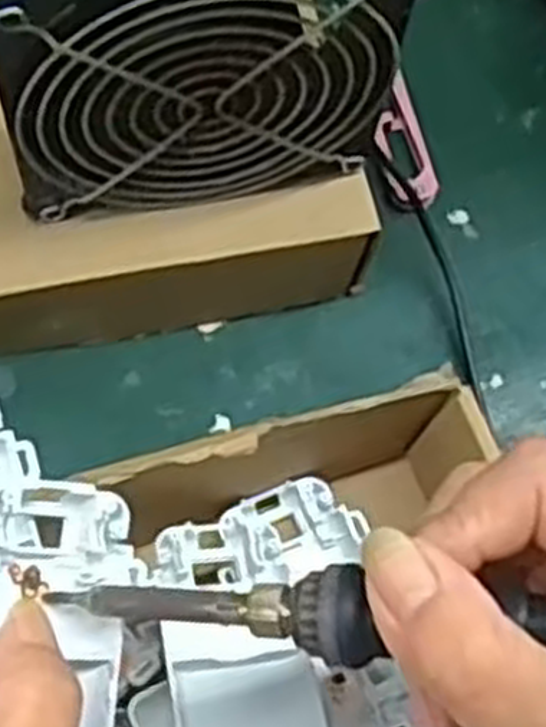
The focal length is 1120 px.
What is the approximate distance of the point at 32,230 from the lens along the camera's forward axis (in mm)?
381

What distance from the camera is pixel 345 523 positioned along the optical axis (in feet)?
1.281

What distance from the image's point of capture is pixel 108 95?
32.1cm

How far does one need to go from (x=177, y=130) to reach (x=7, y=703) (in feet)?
0.579

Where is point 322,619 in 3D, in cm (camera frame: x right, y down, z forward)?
(1.1, 5.7, 25.5)

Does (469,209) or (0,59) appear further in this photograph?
(469,209)

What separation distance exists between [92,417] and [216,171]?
0.105 meters

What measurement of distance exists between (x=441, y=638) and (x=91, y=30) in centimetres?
17.6

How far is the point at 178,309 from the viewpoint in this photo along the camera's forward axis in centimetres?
41.7

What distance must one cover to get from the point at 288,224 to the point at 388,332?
66 millimetres

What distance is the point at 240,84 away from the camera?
0.329 m

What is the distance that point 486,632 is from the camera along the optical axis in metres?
0.233

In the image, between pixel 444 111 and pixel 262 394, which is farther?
pixel 444 111

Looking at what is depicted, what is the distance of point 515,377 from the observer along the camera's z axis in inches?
17.07

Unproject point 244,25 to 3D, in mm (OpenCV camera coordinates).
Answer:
(-8, -93, 304)

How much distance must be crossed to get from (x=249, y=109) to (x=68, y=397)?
13.3 cm

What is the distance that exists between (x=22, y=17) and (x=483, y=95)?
253 mm

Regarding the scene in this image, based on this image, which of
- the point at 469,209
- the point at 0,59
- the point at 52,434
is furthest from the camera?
the point at 469,209

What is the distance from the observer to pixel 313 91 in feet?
1.117

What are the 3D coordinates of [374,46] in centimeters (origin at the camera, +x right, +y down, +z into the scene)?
(2.9, -9.2, 32.6)

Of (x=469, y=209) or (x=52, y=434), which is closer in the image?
(x=52, y=434)

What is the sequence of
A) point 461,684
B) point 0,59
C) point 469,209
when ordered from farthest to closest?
1. point 469,209
2. point 0,59
3. point 461,684

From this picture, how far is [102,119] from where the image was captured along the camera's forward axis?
330mm
